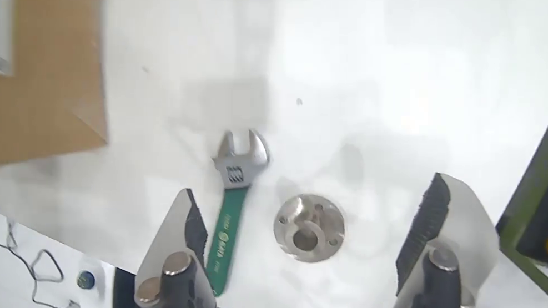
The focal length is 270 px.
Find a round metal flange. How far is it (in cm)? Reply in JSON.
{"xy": [308, 227], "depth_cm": 19.2}
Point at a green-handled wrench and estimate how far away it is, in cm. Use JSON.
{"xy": [232, 206], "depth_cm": 21.4}
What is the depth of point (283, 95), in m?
0.191
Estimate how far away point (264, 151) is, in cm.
20.4
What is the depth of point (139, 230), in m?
0.247
